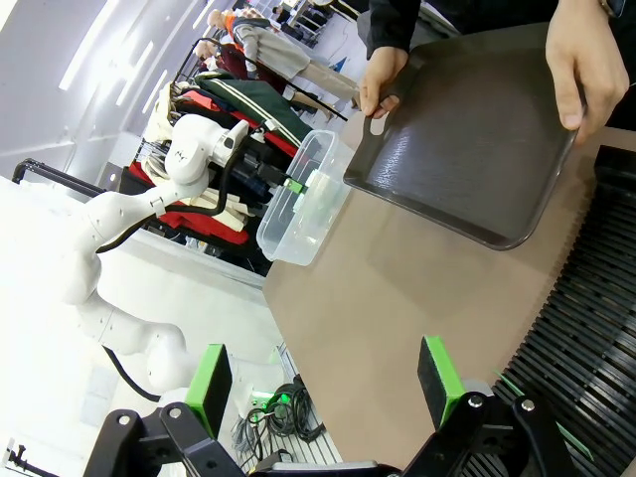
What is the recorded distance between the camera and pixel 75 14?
1.919 metres

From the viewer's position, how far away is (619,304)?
0.248 meters

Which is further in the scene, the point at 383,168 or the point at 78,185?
the point at 78,185

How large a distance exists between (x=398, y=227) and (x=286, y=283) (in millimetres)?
409

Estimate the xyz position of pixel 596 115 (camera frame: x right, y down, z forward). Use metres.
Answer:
(0.253, -0.119, 0.241)

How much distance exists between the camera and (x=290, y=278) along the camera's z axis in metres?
0.926

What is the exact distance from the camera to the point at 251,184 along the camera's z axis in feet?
6.345

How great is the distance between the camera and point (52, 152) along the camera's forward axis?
9.249 feet

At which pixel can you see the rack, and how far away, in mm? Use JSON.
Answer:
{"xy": [596, 329], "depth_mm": 262}

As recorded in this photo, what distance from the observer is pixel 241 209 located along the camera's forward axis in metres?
2.016

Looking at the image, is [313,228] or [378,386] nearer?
[378,386]

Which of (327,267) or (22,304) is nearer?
(327,267)

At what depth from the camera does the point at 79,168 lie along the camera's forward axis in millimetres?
3821

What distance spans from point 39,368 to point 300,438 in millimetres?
2000

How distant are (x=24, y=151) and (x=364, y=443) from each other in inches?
128.62

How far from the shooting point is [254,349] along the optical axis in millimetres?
2169

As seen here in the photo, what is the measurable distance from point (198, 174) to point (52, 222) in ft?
4.386

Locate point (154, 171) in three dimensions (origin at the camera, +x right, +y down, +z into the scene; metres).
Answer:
(-0.908, -0.414, 1.817)

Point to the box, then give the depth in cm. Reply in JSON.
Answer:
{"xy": [299, 204], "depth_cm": 78.0}
